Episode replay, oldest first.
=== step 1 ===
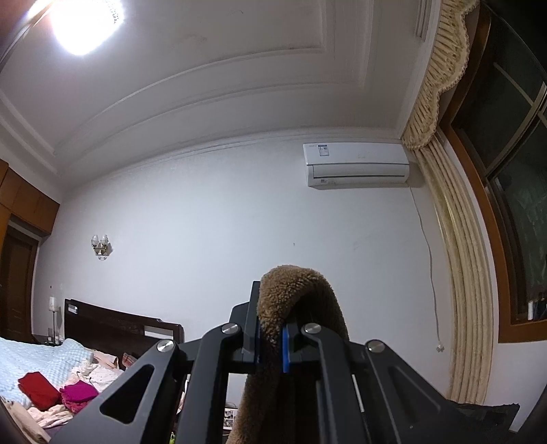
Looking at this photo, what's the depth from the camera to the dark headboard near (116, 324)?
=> approx. 4.2 ft
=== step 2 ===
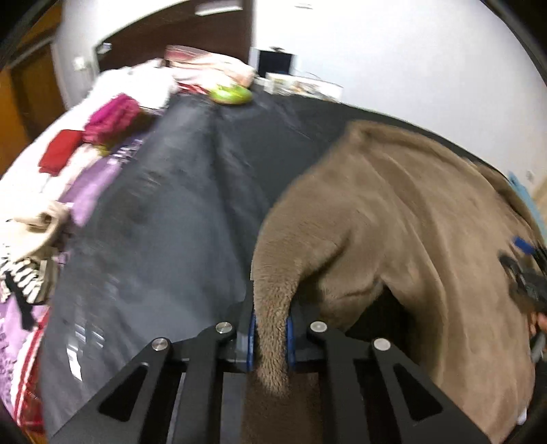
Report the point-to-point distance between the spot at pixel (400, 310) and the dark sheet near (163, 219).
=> approx. 0.8 ft
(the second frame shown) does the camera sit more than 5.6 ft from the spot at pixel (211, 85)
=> no
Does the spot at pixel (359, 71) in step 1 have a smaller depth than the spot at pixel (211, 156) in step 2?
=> no
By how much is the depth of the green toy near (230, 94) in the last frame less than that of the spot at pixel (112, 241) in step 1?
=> 4.3 ft
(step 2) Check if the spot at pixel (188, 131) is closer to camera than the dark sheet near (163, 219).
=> no
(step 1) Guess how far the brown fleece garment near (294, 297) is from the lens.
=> approx. 0.3 ft
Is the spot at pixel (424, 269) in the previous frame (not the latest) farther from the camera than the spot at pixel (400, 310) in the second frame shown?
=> yes
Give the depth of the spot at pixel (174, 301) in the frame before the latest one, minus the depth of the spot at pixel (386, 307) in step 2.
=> 4.0 ft
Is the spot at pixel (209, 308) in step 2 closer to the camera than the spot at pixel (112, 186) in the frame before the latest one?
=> yes
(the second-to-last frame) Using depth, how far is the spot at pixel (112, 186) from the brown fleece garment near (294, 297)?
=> approx. 8.8 ft
